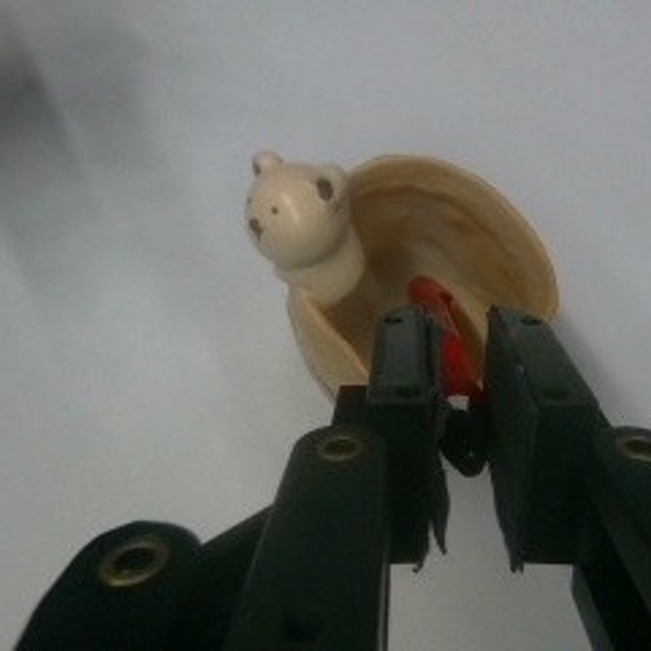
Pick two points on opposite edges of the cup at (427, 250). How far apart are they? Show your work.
Actual size ≈ 7.0 cm
Endpoints: (281, 277), (532, 231)
Size in pixels = sqrt((532 - 281)^2 + (277 - 231)^2) = 255 px
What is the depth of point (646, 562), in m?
0.054
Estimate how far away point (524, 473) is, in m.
0.074
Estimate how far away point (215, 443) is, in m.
0.218
